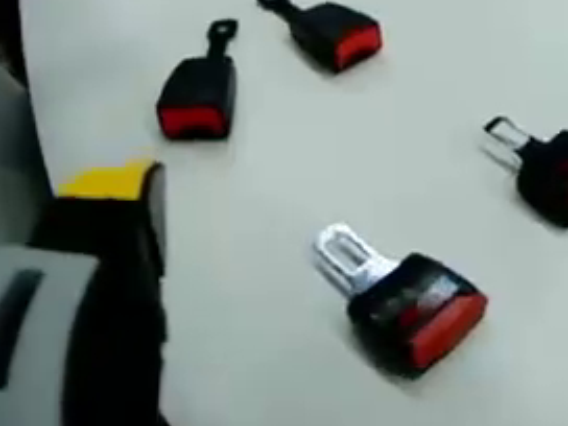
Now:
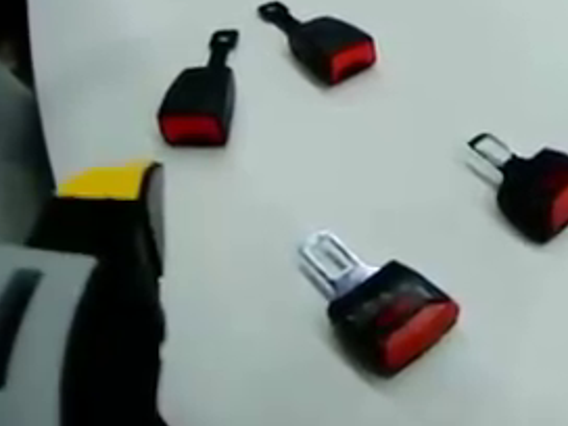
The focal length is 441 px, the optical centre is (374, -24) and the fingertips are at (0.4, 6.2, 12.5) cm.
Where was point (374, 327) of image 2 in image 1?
[398, 325]
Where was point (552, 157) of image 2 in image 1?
out of view
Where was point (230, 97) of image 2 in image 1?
[232, 87]
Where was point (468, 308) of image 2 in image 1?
[495, 299]
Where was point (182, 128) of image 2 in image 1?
[182, 120]
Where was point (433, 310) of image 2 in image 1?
[460, 304]
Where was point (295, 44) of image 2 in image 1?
[297, 32]
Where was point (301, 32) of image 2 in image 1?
[303, 19]
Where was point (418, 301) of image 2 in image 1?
[444, 296]
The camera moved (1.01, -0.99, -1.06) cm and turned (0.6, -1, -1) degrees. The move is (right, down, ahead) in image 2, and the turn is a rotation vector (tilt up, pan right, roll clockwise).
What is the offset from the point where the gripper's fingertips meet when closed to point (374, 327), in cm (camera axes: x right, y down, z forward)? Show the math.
In image 1: (398, 325)
Lens distortion: too large to triangulate
Depth: about 14.7 cm
Right of the camera: about 0.0 cm
Down from the camera: about 15.2 cm
From the fingertips = (right, down, depth) - fingertips = (0.0, 15.2, 14.7) - (0.4, 6.2, 12.5) = (-0.4, 9.0, 2.2) cm
Would closing now pinch that exact spot? no
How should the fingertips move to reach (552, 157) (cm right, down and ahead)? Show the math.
In image 1: out of view, so can't triangulate
Depth: about 23.8 cm
Right of the camera: about 10.8 cm
Down from the camera: about 11.1 cm
From the fingertips = (right, down, depth) - fingertips = (10.8, 11.1, 23.8) - (0.4, 6.2, 12.5) = (10.4, 4.9, 11.3) cm
Would closing now pinch that exact spot? no
